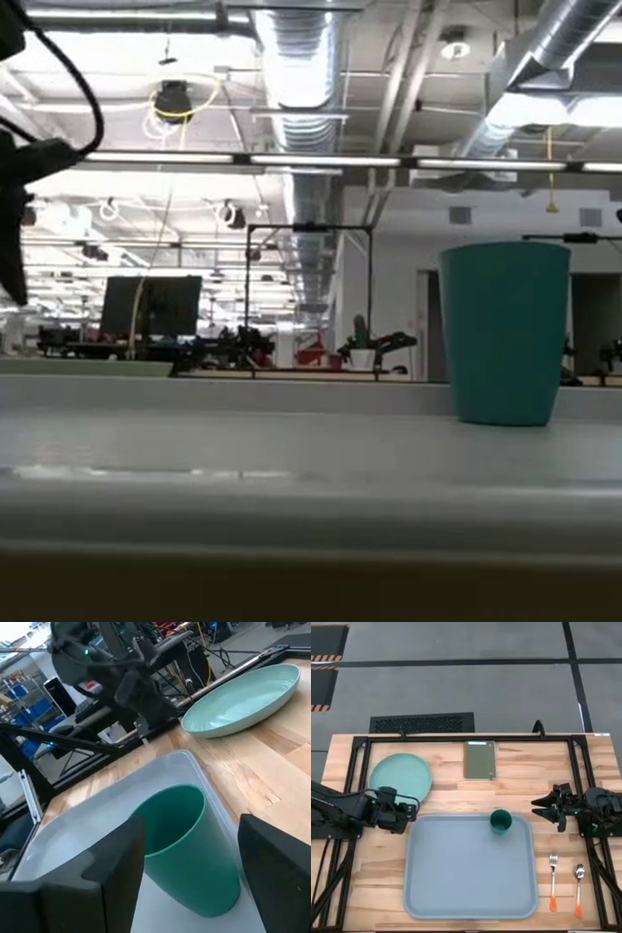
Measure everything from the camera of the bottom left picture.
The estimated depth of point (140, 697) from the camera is 491 mm.
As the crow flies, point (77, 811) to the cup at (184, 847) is 445 mm.
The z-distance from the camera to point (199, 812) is 255 mm.
